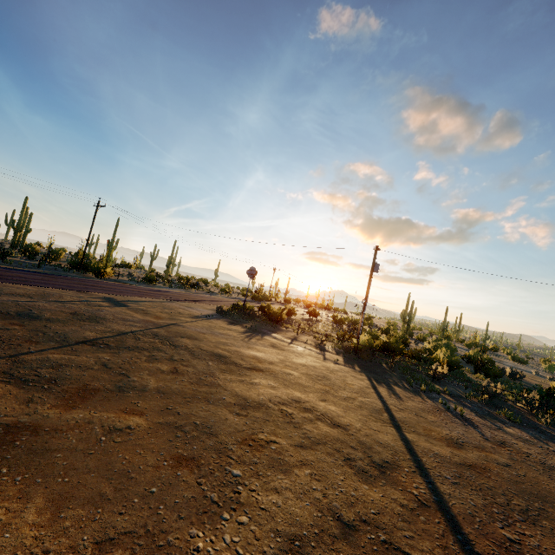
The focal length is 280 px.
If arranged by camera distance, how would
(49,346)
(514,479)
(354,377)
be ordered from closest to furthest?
(514,479)
(49,346)
(354,377)

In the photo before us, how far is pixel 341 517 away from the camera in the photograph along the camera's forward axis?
4.43m

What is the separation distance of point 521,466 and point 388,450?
458 centimetres

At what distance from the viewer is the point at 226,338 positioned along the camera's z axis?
48.8 ft

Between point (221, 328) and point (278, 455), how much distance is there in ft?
40.6

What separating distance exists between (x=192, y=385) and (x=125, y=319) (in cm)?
763

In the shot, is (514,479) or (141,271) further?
(141,271)

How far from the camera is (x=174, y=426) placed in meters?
5.94

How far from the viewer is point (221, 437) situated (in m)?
5.84

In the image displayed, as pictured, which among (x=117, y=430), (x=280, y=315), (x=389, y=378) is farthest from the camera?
(x=280, y=315)

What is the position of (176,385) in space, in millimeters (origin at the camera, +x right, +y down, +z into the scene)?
(-2881, 3079, 7914)

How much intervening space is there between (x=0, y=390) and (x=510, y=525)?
10.4 m

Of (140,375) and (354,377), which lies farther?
(354,377)

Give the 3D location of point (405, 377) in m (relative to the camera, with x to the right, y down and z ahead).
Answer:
(7.64, 5.98, 16.58)

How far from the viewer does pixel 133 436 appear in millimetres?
5273

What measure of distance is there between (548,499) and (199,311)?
2048 centimetres

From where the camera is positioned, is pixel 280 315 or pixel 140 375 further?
pixel 280 315

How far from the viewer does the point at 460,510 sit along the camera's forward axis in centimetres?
530

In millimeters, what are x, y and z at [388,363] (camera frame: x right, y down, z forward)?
(7605, 5888, 18938)

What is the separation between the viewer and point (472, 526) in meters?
4.93

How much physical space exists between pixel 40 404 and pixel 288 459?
5133 millimetres

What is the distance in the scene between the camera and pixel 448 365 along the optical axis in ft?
70.8

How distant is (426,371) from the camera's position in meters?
19.1
